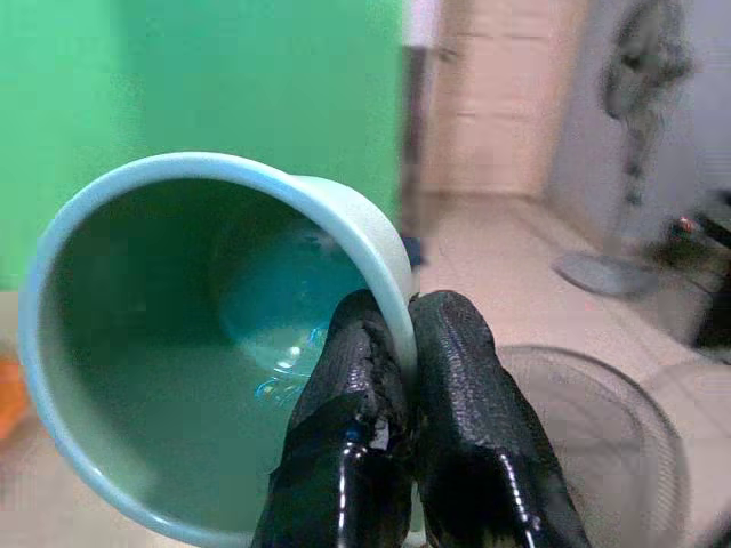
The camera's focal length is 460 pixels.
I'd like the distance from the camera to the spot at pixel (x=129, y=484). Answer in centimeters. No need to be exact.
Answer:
9
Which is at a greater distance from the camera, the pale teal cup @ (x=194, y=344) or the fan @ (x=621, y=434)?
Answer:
fan
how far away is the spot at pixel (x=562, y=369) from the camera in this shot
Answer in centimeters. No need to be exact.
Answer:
66
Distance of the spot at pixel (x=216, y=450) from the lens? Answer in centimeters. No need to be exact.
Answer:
11
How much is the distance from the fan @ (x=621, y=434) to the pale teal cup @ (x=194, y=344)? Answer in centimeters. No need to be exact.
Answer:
69
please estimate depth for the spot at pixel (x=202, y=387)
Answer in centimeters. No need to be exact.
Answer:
13
